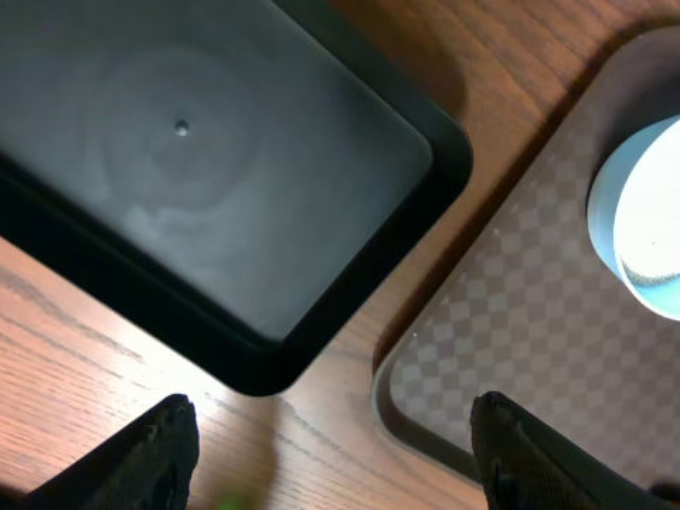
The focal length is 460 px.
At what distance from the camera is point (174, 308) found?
0.909 feet

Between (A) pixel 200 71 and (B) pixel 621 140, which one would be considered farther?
(B) pixel 621 140

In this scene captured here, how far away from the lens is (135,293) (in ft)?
0.862

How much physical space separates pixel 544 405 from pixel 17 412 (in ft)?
1.170

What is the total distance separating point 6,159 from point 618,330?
1.290ft

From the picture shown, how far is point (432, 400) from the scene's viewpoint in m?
0.314

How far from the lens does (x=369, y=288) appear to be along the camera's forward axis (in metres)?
0.256

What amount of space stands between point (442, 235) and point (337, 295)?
0.074 metres

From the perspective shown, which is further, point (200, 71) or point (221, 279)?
point (221, 279)

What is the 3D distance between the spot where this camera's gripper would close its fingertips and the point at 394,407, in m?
0.232

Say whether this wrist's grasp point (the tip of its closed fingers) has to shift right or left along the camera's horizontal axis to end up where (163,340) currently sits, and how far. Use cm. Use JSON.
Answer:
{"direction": "left", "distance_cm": 9.3}

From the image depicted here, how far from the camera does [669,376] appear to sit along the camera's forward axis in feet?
1.057

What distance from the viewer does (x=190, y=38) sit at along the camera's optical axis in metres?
0.245

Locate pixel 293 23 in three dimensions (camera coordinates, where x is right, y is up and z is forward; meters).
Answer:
(-0.025, 0.125, 0.246)

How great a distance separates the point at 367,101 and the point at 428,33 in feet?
0.162

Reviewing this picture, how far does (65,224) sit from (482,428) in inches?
10.25

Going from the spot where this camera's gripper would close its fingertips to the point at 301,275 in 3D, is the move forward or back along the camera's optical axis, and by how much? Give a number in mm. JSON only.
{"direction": "forward", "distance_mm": 190}

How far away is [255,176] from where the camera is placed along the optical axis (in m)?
0.267

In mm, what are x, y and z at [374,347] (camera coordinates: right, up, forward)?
(23, -61, 303)

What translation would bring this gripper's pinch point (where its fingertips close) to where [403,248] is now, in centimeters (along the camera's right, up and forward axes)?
(3.8, 3.7, 16.1)

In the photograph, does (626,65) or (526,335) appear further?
(526,335)

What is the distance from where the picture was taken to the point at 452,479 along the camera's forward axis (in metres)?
0.336

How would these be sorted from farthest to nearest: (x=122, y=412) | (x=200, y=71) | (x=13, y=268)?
(x=122, y=412) → (x=13, y=268) → (x=200, y=71)

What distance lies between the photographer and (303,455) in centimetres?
32.1

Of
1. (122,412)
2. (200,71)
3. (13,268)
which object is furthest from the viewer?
(122,412)

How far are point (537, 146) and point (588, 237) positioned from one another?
67 mm

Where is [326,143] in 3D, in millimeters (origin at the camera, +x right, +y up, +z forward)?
(-8, 64, 265)
